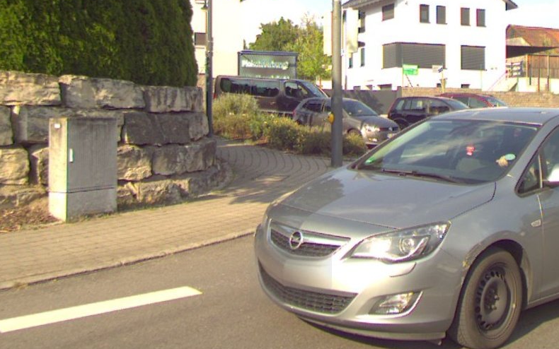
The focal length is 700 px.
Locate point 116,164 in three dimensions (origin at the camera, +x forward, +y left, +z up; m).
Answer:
(9.02, 2.05, 0.13)

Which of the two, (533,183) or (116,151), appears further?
(116,151)

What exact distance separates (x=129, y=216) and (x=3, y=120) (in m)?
1.97

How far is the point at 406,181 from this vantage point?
4728mm

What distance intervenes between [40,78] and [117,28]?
1.63 metres

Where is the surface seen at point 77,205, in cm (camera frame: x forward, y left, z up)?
(859, 239, -35)

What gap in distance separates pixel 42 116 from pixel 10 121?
407 millimetres

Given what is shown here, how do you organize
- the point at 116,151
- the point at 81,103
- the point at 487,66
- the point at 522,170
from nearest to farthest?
the point at 522,170, the point at 116,151, the point at 81,103, the point at 487,66

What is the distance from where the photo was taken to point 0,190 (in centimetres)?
876

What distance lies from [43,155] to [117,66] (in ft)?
6.62

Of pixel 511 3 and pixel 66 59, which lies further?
pixel 511 3

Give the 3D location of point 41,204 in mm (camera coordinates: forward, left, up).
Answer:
(8740, 2864, -333)

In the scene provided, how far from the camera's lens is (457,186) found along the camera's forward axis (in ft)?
14.8

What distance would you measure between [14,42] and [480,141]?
21.4 feet

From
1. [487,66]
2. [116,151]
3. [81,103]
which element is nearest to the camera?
[116,151]

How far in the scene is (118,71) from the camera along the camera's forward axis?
10473 mm

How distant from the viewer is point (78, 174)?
8.55 m

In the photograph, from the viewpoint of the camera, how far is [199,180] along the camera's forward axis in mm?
11067

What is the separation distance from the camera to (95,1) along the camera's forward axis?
10.3 m

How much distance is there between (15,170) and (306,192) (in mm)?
5122

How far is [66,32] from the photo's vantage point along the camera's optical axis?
389 inches

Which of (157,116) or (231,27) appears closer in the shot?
(157,116)

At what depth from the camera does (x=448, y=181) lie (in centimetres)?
471
